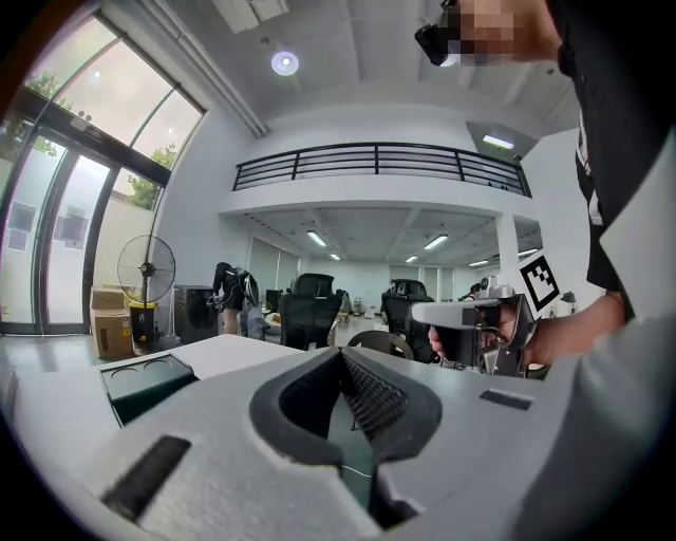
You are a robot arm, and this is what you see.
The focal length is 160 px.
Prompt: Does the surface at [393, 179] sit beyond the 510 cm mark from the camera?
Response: No.

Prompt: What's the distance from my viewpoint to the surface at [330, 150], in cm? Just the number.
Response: 277

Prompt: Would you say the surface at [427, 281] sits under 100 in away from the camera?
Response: No.

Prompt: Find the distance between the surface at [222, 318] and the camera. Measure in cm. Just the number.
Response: 243

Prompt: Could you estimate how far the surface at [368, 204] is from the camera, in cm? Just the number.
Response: 247

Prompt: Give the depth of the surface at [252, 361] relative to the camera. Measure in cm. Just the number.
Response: 55

